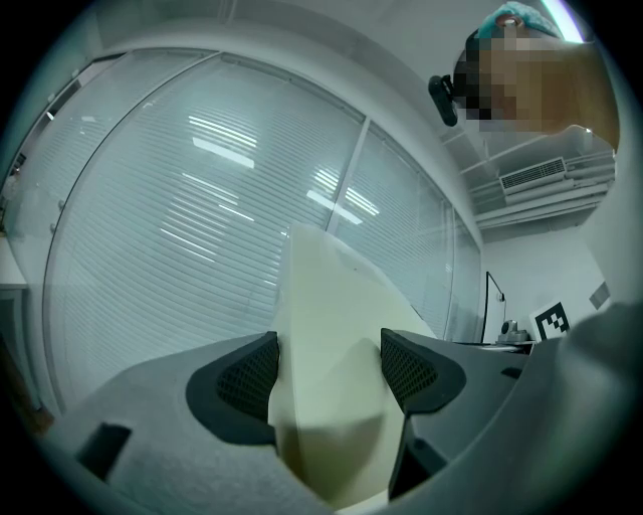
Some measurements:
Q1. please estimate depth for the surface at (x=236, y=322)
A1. 0.393 m

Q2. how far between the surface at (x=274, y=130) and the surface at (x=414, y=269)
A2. 0.950 m

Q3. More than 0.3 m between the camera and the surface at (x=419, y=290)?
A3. Yes

